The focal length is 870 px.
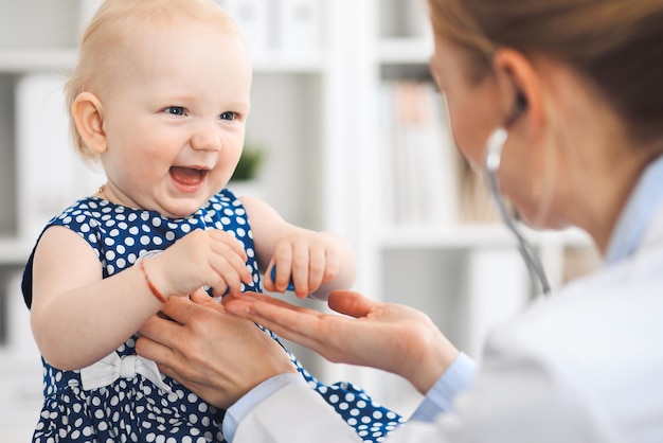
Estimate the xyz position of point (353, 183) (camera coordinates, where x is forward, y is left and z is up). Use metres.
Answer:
(2.69, -0.07, 0.12)

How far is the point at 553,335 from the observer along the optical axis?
63 centimetres

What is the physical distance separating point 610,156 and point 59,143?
203 cm

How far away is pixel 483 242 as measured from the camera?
2832 millimetres

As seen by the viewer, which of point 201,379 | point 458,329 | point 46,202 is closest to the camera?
point 201,379

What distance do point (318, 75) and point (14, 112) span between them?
99 centimetres

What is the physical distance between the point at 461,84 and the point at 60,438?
618mm

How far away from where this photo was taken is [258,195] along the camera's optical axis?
8.84 ft

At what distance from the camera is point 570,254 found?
9.57ft

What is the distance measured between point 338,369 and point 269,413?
1.72m

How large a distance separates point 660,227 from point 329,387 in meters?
0.59

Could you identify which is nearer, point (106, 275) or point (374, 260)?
point (106, 275)

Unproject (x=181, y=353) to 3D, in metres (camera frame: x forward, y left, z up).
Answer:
(1.01, 0.17, -0.15)

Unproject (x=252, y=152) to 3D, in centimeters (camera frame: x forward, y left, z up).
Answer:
(272, 25, 22)

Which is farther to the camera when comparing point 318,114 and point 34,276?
point 318,114

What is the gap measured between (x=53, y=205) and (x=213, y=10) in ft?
5.04

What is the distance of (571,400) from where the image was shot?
61 cm

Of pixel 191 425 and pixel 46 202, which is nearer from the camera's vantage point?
pixel 191 425

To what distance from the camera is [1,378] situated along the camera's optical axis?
2529mm

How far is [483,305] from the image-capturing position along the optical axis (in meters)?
2.80

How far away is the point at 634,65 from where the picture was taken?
0.71 meters

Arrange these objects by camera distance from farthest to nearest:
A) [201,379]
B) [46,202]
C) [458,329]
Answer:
[458,329] → [46,202] → [201,379]

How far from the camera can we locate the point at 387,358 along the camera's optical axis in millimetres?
947
